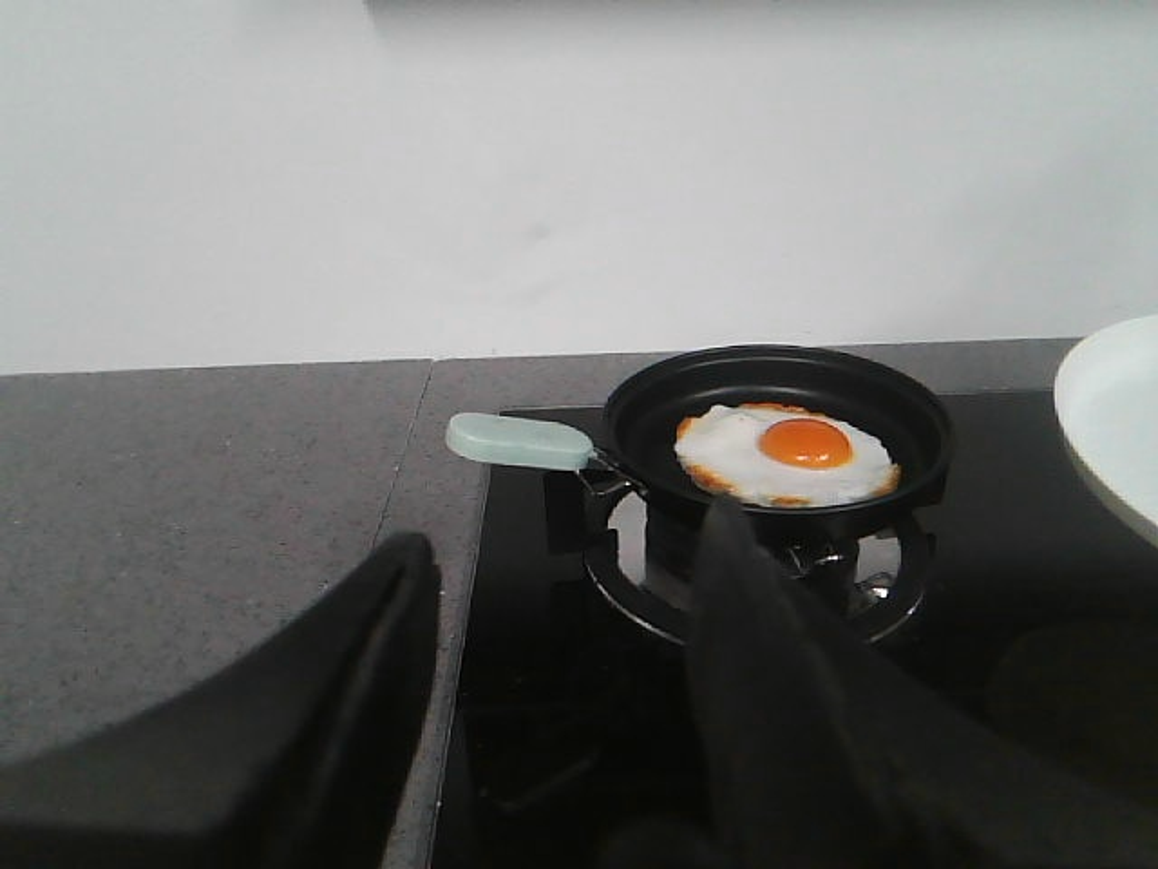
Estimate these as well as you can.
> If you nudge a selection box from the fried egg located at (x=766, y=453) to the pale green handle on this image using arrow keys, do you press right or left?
Left.
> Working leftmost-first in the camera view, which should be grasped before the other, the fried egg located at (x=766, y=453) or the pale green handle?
The pale green handle.
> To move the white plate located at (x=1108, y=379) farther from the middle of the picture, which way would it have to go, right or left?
Right.
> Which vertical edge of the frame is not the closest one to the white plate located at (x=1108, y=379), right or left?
Left.
